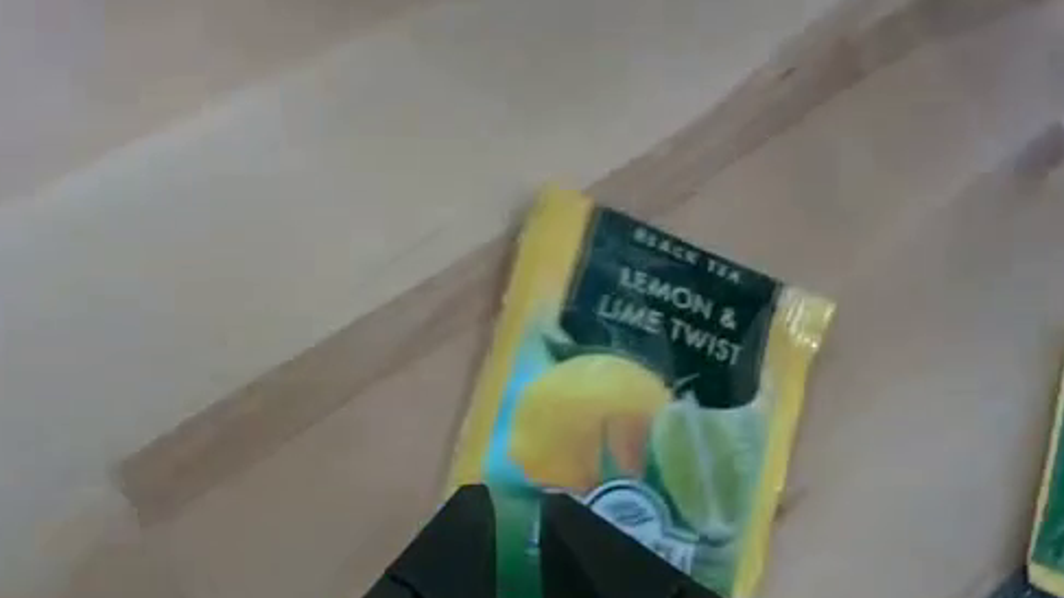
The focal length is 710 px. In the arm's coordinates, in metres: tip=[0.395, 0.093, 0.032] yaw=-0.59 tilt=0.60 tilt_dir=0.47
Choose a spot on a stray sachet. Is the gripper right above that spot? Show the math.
Stray sachet: at (636, 402)
Spot straight below the gripper: (486, 519)
Error right in the image ~ 0.028 m
Error up in the image ~ 0.021 m
Image right, in the arm's axes = (cos(yaw), sin(yaw)) = (cos(-0.59), sin(-0.59)) = (0.831, -0.556)
Image up, in the arm's axes = (-sin(yaw), cos(yaw)) = (0.556, 0.831)
Move = error right * image right + error up * image up = 0.028 * (0.831, -0.556) + 0.021 * (0.556, 0.831) = (0.035, 0.002) m
New position = tip + move = (0.395, 0.093) + (0.035, 0.002) = (0.430, 0.095) m
Length of the move = sqrt(0.035**2 + 0.002**2) = 0.035 m
Lined up (within 0.02 m)? 0.035 >= 0.02, so no
